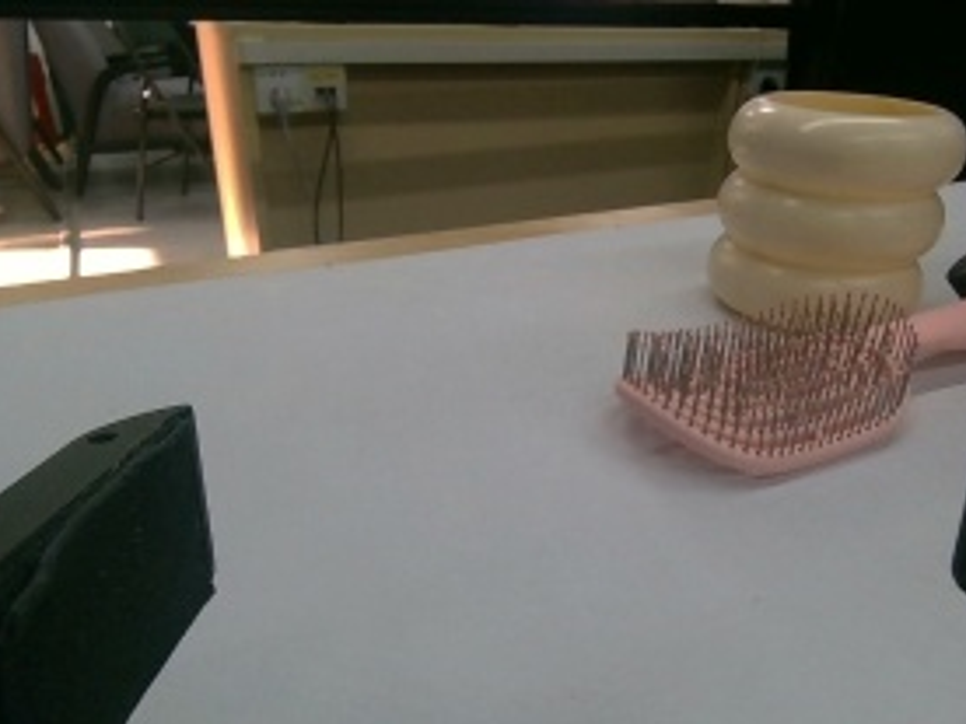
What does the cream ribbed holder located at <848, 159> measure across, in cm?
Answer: approximately 10.1 cm
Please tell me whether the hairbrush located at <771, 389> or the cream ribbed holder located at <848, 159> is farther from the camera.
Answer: the cream ribbed holder
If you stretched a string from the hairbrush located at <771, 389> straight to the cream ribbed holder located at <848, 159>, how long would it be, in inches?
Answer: approximately 4.7 in
